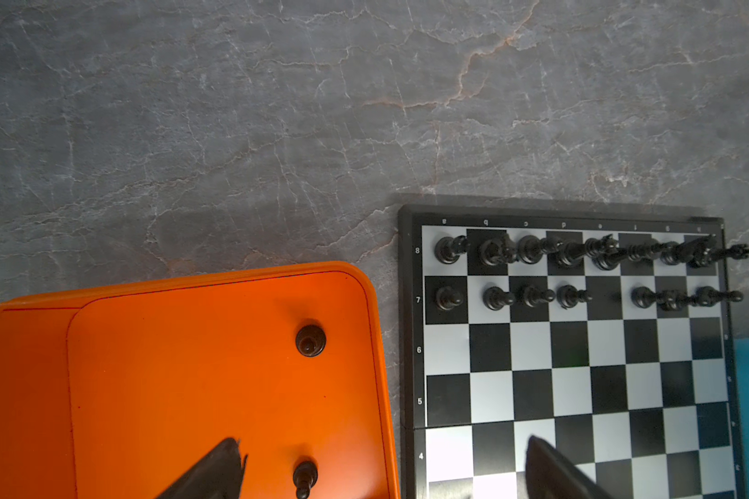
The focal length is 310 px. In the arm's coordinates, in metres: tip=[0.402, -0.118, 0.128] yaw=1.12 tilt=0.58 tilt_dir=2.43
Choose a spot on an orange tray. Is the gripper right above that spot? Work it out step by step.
Orange tray: at (107, 381)
Going straight down, the gripper lands at: (352, 373)
Offset right in the picture ≈ -0.149 m
Offset up in the picture ≈ 0.000 m
Picture right, in the arm's axes = (cos(yaw), sin(yaw)) = (cos(1.12), sin(1.12)) = (0.436, 0.900)
Picture up, in the arm's axes = (-sin(yaw), cos(yaw)) = (-0.900, 0.436)
Move = offset right · picture right + offset up · picture up = -0.149 · (0.436, 0.900) + 0.000 · (-0.900, 0.436) = (-0.065, -0.134) m
New position = tip + move = (0.402, -0.118) + (-0.065, -0.134) = (0.337, -0.252) m
Distance to move = √((-0.065)² + (-0.134)²) = 0.149 m
Lined up (within 0.02 m)? 0.149 ≥ 0.02, so no
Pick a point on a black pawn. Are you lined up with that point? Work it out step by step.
Black pawn: at (498, 298)
Going straight down, the gripper lands at: (352, 373)
Offset right in the picture ≈ 0.095 m
Offset up in the picture ≈ 0.048 m
Picture right, in the arm's axes = (cos(yaw), sin(yaw)) = (cos(1.12), sin(1.12)) = (0.436, 0.900)
Picture up, in the arm's axes = (-sin(yaw), cos(yaw)) = (-0.900, 0.436)
Move = offset right · picture right + offset up · picture up = 0.095 · (0.436, 0.900) + 0.048 · (-0.900, 0.436) = (-0.002, 0.106) m
New position = tip + move = (0.402, -0.118) + (-0.002, 0.106) = (0.400, -0.012) m
Distance to move = √((-0.002)² + 0.106²) = 0.106 m
Lined up (within 0.02 m)? 0.106 ≥ 0.02, so no
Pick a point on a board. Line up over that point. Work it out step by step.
Board: at (610, 378)
Going straight down, the gripper lands at: (352, 373)
Offset right in the picture ≈ 0.192 m
Offset up in the picture ≈ -0.007 m
Picture right, in the arm's axes = (cos(yaw), sin(yaw)) = (cos(1.12), sin(1.12)) = (0.436, 0.900)
Picture up, in the arm's axes = (-sin(yaw), cos(yaw)) = (-0.900, 0.436)
Move = offset right · picture right + offset up · picture up = 0.192 · (0.436, 0.900) + (-0.007) · (-0.900, 0.436) = (0.090, 0.170) m
New position = tip + move = (0.402, -0.118) + (0.090, 0.170) = (0.492, 0.052) m
Distance to move = √(0.090² + 0.170²) = 0.192 m
Lined up to begin with (within 0.02 m)? 0.192 ≥ 0.02, so no
